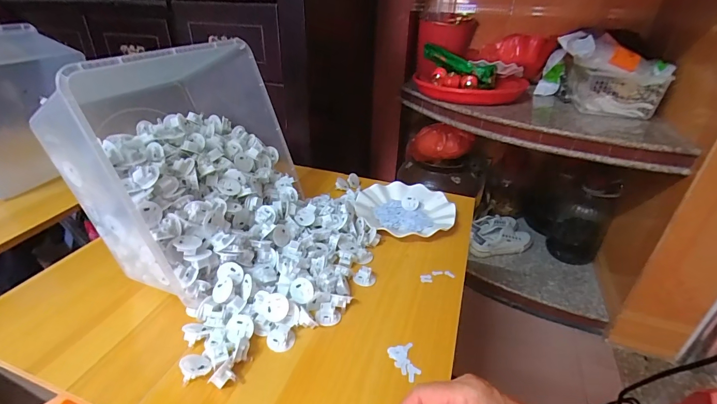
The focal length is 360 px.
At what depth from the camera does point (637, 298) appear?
3.166ft

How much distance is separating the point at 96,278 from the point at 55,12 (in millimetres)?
984

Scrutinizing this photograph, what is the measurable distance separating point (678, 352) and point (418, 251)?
914 millimetres

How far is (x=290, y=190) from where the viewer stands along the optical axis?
1.986 feet

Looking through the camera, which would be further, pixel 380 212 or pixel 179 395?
pixel 380 212

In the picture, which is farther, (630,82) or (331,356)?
(630,82)

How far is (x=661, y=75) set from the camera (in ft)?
3.013

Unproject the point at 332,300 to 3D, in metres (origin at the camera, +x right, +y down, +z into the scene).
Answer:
(-0.035, 0.130, 0.469)

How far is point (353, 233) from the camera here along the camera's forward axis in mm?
604

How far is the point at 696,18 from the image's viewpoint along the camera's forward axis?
94.4 centimetres

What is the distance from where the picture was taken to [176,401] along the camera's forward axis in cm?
37.0

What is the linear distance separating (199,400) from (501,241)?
1.129 meters

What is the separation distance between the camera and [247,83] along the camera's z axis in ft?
1.942

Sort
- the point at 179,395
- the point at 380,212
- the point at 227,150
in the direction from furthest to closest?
the point at 380,212, the point at 227,150, the point at 179,395

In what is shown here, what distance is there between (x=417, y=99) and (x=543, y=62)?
41.8 cm

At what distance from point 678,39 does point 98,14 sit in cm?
159.7

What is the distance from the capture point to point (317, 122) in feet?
4.996

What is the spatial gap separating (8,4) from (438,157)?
1384mm

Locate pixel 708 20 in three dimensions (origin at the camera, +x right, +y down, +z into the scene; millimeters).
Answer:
(905, -468, 936)

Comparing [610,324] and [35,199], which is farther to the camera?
[610,324]

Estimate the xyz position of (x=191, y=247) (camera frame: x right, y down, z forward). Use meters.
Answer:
(-0.208, 0.056, 0.442)

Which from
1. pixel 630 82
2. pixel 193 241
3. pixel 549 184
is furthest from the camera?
pixel 549 184

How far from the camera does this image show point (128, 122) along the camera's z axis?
572 millimetres
